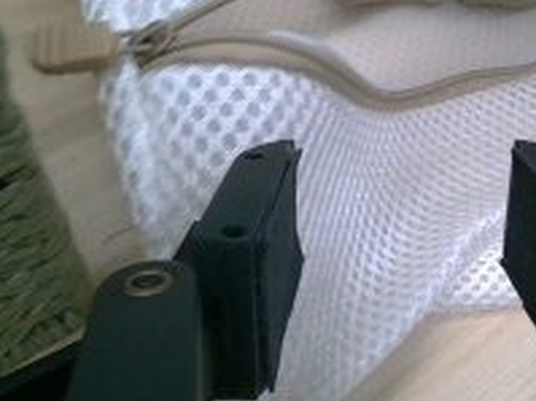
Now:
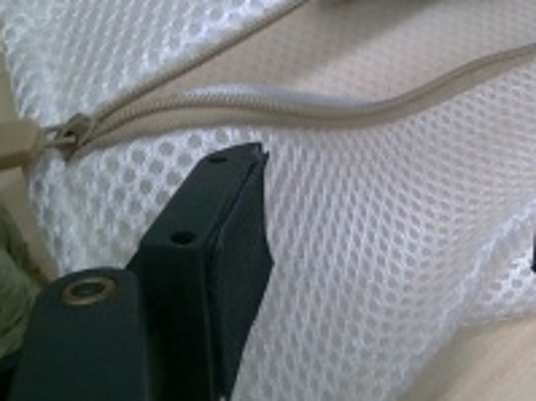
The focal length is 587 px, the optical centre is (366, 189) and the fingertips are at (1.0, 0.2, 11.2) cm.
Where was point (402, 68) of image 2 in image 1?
[403, 72]
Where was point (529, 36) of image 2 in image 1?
[519, 58]
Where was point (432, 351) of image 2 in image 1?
[408, 326]
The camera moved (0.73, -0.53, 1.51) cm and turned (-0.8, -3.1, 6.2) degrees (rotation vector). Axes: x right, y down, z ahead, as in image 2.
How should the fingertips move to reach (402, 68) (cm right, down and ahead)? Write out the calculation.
In image 1: (403, 72)
Lens distortion: small
Corrected for the turn = (403, 72) rotated by (0.8, 3.1, -6.2) degrees = (422, 58)
Shift in x = 422 − 402 = 20 px
Pixels from centre = 422 − 366 = 56 px
Depth = (focal length × move right − pixels from centre × move ahead) / shift = (587 × 0.73 − 56 × 1.51) / 20 = (428.51 − 84.56) / 20 = 343.95 / 20 = 17.2 cm
Right of the camera = (x − centre x) × depth / focal length = (402 − 366) × 17.2 / 587 = 1.1 cm
Down from the camera = (y − centre y) × depth / focal length = (68 − 189) × 17.2 / 587 = -3.5 cm
From the fingertips = (right, down, depth) − fingertips = (1.1, -3.5, 17.2) − (1.0, 0.2, 11.2) = (0.1, -3.7, 6.0) cm
Between the fingers? no
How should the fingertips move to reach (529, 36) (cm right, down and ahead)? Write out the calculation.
In image 1: (519, 58)
Lens distortion: small
Corrected for the turn = (519, 58) rotated by (0.8, 3.1, -6.2) degrees = (538, 30)
Shift in x = 538 − 529 = 9 px, too small to triangulate
Estimated depth ≈ 19.1 cm
Right of the camera = (x − centre x) × depth / focal length = (529 − 366) × 19.1 / 587 = 5.3 cm
Down from the camera = (y − centre y) × depth / focal length = (36 − 189) × 19.1 / 587 = -5.0 cm
From the fingertips = (right, down, depth) − fingertips = (5.3, -5.0, 19.1) − (1.0, 0.2, 11.2) = (4.3, -5.2, 7.9) cm
Between the fingers? no
